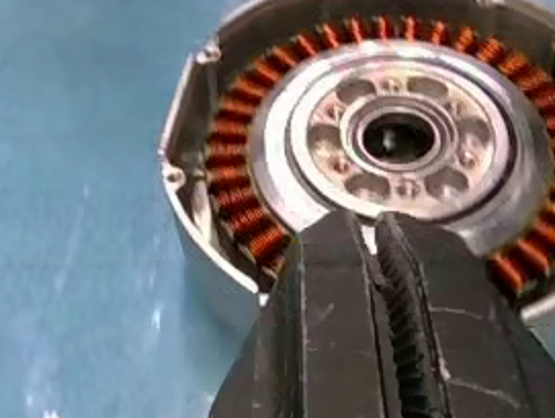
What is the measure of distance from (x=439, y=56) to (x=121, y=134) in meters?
0.08

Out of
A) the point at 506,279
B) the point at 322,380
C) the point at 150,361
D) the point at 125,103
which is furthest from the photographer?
the point at 125,103

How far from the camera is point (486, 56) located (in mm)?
172

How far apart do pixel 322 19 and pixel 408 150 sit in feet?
0.13

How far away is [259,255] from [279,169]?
0.063 feet

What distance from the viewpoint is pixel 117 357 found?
0.535 ft

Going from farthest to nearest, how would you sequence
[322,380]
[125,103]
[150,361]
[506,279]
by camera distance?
[125,103] → [150,361] → [506,279] → [322,380]

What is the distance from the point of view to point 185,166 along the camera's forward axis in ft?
0.53

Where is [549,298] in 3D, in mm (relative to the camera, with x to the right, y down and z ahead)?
(45, 15, 134)

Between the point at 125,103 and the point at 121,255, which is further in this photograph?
the point at 125,103

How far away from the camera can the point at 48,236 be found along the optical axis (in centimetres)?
18.0

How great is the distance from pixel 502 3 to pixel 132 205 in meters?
0.09

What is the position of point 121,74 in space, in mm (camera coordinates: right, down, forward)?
(-40, -35, 208)

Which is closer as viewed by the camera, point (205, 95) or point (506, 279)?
point (506, 279)

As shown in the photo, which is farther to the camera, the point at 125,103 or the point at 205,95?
the point at 125,103

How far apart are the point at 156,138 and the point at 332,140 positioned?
0.174ft

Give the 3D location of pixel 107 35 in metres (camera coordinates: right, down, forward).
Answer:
(-0.046, -0.047, 0.216)

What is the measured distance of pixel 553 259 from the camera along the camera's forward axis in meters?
0.14

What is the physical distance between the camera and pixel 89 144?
0.20m

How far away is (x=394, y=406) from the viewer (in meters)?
0.07

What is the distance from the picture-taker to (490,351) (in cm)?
7.0

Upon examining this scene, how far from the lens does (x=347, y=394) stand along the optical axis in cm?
6.7
